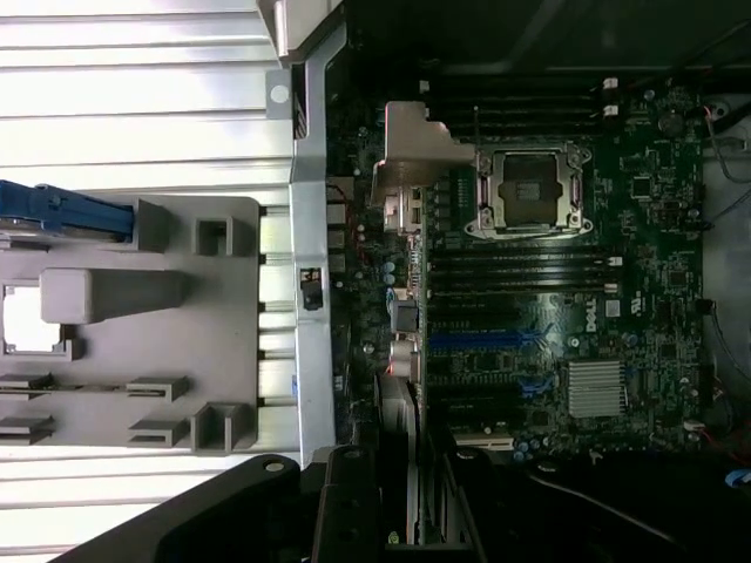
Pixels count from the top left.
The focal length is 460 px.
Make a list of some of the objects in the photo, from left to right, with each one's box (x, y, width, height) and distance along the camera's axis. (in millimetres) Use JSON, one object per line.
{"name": "blue plastic clip", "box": [0, 181, 135, 61], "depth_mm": 250}
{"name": "gray plastic tray", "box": [0, 196, 259, 258], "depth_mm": 379}
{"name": "blue plastic clip", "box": [519, 377, 35, 22], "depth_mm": 360}
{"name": "blue plastic clip", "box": [725, 469, 26, 19], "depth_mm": 291}

